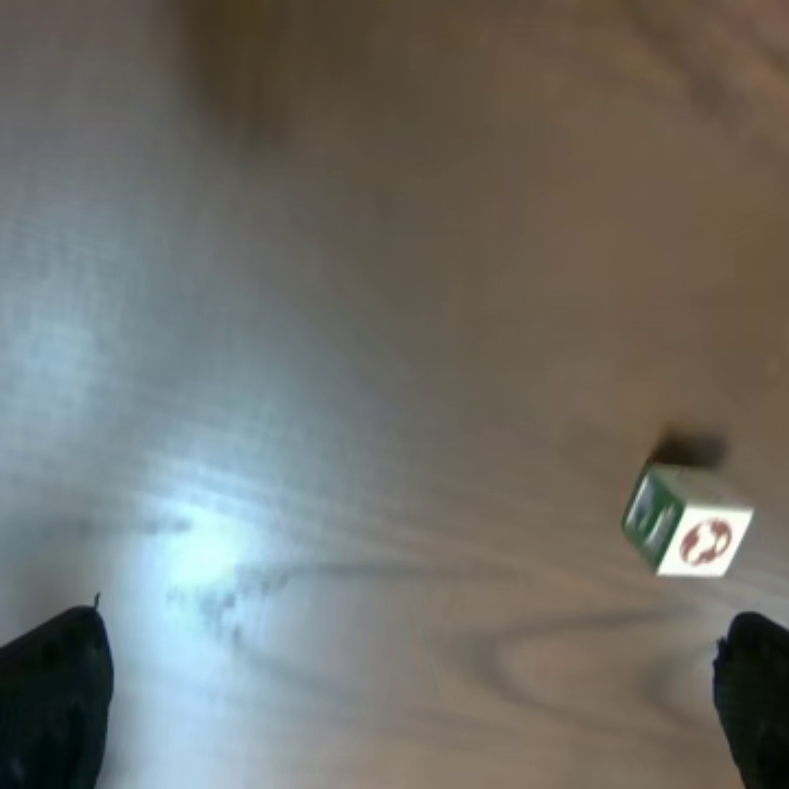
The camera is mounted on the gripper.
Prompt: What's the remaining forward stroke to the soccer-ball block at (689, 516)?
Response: Approximately 0.134m.

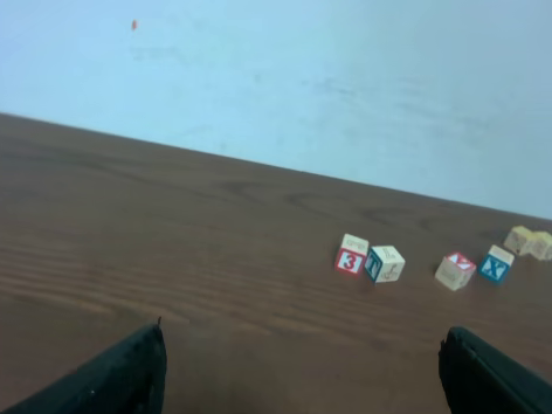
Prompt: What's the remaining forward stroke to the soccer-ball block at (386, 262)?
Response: Approximately 0.272m.

